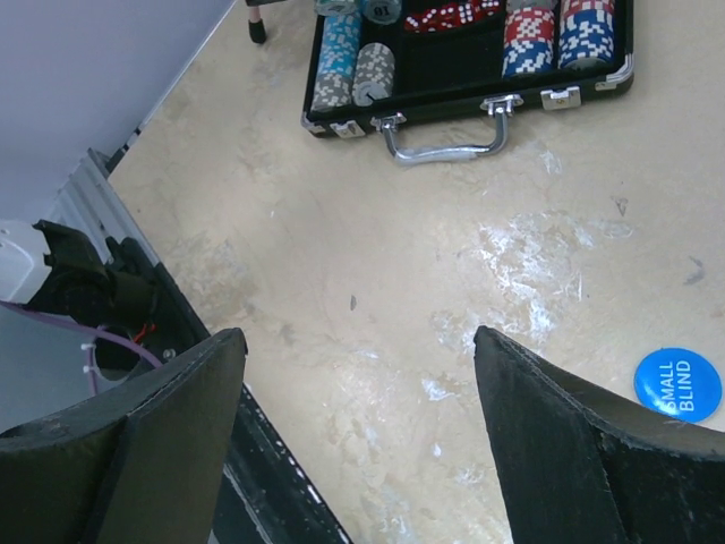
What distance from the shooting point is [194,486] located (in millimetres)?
104

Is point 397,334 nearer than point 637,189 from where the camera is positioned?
No

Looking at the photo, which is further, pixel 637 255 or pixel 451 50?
pixel 451 50

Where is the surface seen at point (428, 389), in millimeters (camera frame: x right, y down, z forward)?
(55, 98, 409)

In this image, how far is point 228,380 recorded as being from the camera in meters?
0.13

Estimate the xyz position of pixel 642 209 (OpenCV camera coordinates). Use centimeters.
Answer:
(21.0, -4.7, 36.7)

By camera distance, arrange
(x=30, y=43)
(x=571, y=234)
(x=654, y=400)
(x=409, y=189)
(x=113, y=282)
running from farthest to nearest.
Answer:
(x=30, y=43) → (x=113, y=282) → (x=409, y=189) → (x=571, y=234) → (x=654, y=400)

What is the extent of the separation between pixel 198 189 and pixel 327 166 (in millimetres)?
186

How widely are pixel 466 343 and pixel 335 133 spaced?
0.24 metres

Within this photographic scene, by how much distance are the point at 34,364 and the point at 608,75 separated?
2.479 ft

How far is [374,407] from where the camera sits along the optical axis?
42.7 cm

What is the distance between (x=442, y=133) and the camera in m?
0.46

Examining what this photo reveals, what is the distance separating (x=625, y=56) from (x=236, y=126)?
0.42m

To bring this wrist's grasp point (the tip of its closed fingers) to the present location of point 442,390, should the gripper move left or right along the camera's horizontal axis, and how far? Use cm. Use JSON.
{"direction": "right", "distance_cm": 6.8}

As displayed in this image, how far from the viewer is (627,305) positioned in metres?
0.36

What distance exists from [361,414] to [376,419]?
1.5 centimetres

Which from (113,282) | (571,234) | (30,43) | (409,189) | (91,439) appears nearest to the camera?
(91,439)

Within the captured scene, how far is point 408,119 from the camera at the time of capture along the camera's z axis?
1.492ft

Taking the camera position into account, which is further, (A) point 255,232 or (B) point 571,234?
(A) point 255,232

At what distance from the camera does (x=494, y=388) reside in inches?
4.97

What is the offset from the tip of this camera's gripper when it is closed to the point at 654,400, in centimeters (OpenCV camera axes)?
(20.0, 5.9, 18.2)

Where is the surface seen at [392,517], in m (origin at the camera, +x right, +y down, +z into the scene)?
(0.024, 0.200, 0.397)

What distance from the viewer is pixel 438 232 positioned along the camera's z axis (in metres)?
0.44

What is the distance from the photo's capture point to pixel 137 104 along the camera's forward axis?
0.72 metres

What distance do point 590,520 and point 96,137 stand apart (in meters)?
0.81

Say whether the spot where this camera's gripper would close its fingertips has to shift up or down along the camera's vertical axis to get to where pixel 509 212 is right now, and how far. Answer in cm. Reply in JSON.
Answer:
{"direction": "up", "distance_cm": 7.8}

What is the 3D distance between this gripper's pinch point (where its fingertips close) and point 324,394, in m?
0.32
